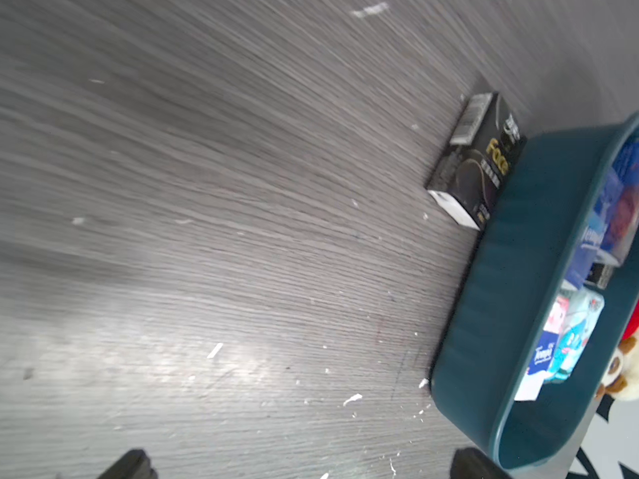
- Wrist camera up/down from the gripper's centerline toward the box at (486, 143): up
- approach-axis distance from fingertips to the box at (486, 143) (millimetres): 147
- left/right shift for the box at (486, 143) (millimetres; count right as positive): +112
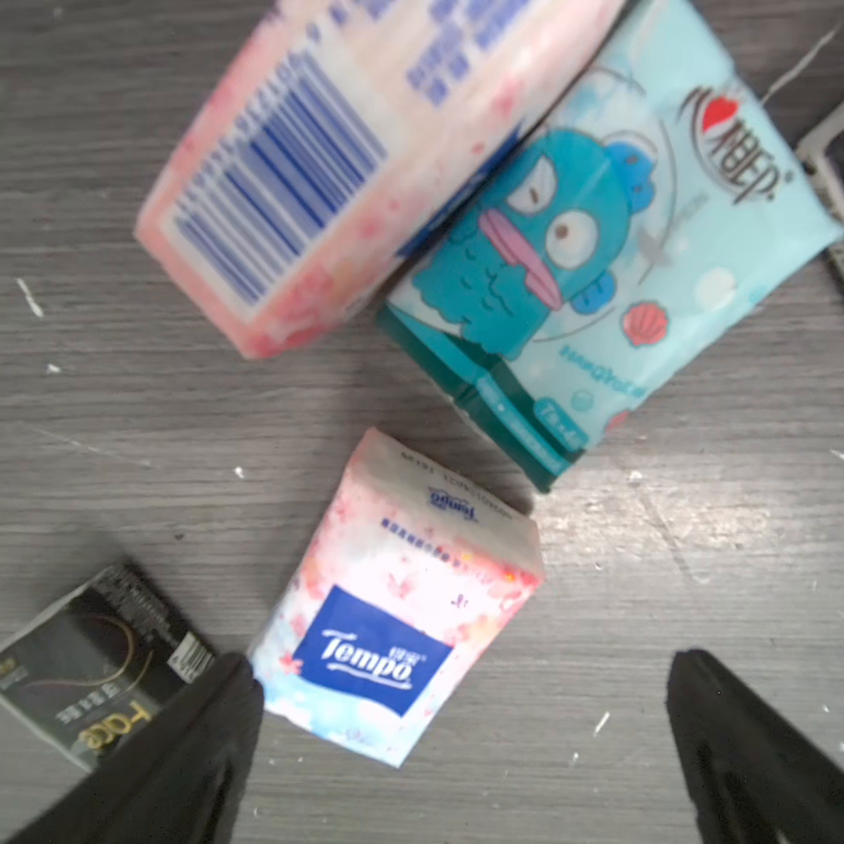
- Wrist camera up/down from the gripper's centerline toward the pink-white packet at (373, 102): up
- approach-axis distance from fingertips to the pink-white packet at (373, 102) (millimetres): 9
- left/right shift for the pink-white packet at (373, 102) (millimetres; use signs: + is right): -10
